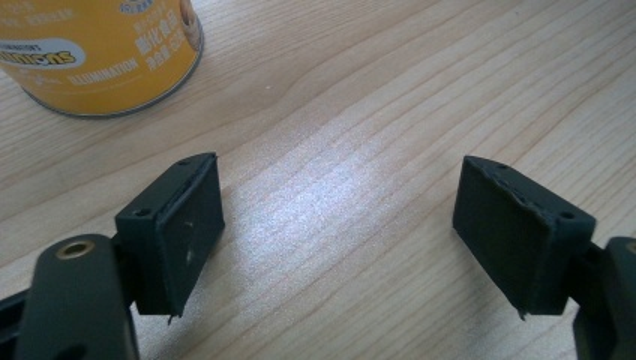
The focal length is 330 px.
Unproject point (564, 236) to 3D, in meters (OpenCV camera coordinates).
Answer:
(0.049, 0.011, 0.064)

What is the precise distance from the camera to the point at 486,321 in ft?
0.317

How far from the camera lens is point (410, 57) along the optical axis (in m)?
0.137

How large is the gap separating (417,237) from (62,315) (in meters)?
0.091

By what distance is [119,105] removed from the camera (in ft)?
0.373

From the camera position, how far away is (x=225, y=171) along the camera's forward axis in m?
0.112

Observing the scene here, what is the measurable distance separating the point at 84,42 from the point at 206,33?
0.055m

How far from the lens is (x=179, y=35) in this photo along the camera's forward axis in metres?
0.113

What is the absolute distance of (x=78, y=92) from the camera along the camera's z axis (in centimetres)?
10.5

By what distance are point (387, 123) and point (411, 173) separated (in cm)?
2.1

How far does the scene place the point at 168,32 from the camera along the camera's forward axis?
10.7cm

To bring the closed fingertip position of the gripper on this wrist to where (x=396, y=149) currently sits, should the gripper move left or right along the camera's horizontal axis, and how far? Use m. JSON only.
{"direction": "right", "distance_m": 0.019}

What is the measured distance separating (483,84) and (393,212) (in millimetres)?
70

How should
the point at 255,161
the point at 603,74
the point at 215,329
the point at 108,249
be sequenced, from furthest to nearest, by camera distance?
1. the point at 603,74
2. the point at 255,161
3. the point at 215,329
4. the point at 108,249

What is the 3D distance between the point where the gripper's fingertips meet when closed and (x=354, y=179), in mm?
4

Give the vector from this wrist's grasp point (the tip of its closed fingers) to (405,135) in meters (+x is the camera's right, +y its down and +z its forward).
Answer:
(0.023, -0.019, 0.010)

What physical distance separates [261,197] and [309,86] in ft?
0.162

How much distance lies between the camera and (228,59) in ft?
0.431

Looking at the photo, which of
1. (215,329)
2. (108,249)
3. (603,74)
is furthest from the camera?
(603,74)

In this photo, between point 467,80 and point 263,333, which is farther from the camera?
point 467,80

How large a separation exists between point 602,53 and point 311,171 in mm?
143

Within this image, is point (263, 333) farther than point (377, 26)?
No

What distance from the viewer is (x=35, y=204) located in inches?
4.10

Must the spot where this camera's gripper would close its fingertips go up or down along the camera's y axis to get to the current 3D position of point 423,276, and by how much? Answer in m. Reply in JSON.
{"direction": "down", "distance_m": 0.028}

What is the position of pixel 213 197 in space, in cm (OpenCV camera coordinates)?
(-2.8, 0.5, 8.8)

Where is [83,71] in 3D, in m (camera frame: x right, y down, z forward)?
(-0.071, -0.033, 0.097)
